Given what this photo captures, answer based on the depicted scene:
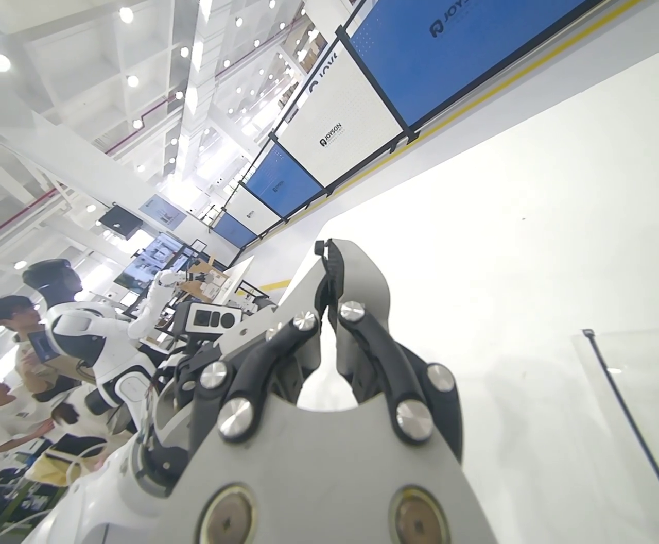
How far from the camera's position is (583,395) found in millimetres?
160

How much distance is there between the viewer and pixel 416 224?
409 millimetres

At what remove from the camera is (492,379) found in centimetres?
20.2

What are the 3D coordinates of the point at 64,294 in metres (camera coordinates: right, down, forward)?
(-1.498, 0.188, 1.259)

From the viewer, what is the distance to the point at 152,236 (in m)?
4.332

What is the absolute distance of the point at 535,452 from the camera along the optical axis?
15.9 cm

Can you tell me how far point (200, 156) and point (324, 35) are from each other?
4.429 metres

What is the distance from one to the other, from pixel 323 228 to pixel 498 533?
66.4 cm

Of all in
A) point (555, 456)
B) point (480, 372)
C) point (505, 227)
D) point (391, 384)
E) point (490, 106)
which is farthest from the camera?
point (490, 106)

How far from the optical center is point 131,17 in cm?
432.1

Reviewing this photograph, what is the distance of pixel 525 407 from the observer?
177mm

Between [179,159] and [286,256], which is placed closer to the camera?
[286,256]

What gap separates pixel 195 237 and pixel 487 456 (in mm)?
5146

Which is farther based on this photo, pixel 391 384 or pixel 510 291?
pixel 510 291

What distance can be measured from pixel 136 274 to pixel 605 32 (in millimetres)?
5738

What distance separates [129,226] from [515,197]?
18.590 ft

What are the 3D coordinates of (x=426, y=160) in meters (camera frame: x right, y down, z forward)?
(0.718, -0.773, 1.796)

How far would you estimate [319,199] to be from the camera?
10.420 feet

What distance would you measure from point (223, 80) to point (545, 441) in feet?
26.439

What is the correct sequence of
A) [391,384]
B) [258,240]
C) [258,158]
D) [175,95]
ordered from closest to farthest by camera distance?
[391,384], [258,158], [258,240], [175,95]

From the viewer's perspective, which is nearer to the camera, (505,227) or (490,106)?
(505,227)

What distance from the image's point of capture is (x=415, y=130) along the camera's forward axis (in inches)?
87.08

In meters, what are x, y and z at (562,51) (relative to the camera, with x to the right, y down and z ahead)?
(1.392, -1.276, 1.408)
